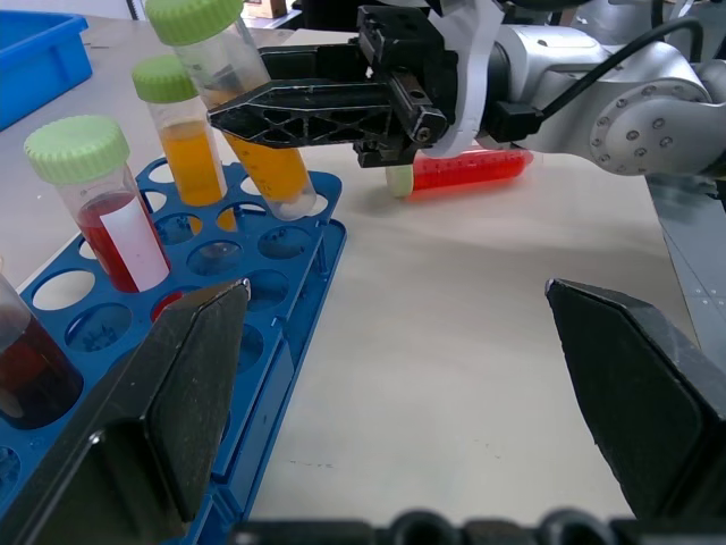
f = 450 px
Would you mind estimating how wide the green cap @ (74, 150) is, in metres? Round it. 0.03
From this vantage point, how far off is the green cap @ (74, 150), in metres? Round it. 0.16
